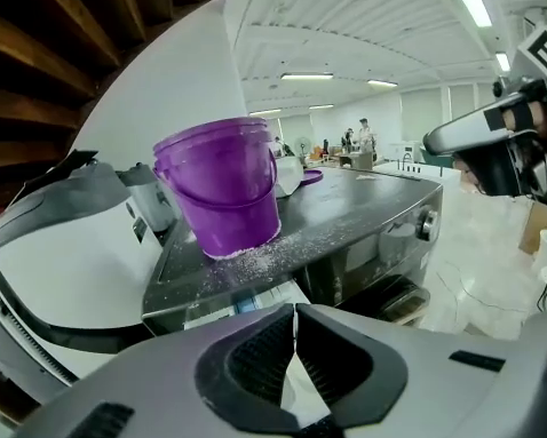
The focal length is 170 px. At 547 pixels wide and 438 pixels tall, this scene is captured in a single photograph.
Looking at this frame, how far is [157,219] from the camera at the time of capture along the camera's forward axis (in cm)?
92.9

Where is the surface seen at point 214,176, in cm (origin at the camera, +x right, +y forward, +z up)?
(-6.5, 18.4, 4.7)

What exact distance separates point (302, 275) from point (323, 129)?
6504 millimetres

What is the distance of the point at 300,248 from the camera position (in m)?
0.213

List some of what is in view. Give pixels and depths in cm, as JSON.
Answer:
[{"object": "bucket", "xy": [222, 192], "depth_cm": 19.4}]

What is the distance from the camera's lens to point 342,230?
0.227m

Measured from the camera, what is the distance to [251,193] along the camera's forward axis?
0.690ft

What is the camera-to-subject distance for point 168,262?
0.844 ft

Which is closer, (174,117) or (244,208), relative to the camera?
(244,208)

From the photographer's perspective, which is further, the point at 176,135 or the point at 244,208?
the point at 244,208

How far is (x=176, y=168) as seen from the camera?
0.582 ft

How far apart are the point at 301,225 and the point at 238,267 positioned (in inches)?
4.59

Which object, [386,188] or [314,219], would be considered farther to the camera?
[386,188]

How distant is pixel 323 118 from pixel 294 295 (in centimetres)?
668.4

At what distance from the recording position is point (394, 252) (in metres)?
0.238

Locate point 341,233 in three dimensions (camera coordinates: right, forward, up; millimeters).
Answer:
(91, 219, -20)

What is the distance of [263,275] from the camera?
18.5 centimetres

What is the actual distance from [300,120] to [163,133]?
5248mm
